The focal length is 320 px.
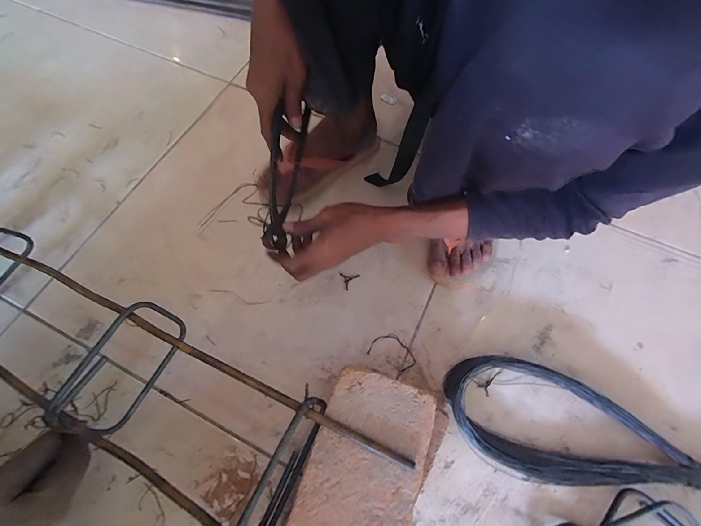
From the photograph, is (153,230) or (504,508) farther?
(153,230)

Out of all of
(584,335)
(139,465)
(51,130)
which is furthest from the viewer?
(51,130)

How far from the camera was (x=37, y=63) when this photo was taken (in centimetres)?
60.9

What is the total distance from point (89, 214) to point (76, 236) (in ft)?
0.131

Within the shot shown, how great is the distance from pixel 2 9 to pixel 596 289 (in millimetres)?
1192

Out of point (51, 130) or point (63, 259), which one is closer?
point (63, 259)

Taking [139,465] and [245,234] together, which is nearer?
[139,465]

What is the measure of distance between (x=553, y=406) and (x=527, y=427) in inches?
1.71

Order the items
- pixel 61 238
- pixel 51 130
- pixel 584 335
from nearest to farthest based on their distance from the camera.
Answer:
pixel 584 335
pixel 61 238
pixel 51 130

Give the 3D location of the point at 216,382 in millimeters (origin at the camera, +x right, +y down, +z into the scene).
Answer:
(-171, 152, 404)

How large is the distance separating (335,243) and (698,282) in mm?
525

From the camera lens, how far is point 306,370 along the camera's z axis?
41.1cm

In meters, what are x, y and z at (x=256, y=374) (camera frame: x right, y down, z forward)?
(-0.120, 0.142, 0.405)

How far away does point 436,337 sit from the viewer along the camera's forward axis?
0.426 meters

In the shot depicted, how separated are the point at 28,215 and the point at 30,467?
0.381m

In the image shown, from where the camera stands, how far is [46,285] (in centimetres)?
43.7

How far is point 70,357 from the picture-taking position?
40.7cm

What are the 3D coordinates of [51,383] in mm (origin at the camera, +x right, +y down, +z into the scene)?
(-370, 149, 393)

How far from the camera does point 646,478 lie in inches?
13.78

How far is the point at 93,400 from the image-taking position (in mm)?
389

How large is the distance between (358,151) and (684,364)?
1.763 ft

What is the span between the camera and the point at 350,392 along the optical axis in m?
0.312

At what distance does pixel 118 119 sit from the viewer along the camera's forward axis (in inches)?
22.18
